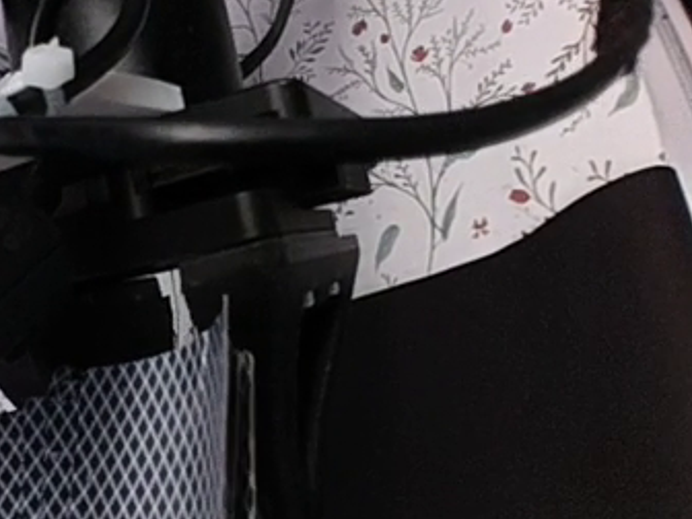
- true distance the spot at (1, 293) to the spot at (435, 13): 0.373 m
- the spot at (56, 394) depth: 0.133 m
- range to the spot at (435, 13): 0.408 m
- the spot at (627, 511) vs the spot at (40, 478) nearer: the spot at (40, 478)
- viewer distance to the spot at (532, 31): 0.366 m
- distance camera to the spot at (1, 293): 0.084 m
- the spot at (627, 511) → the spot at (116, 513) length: 0.213 m
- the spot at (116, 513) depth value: 0.125 m
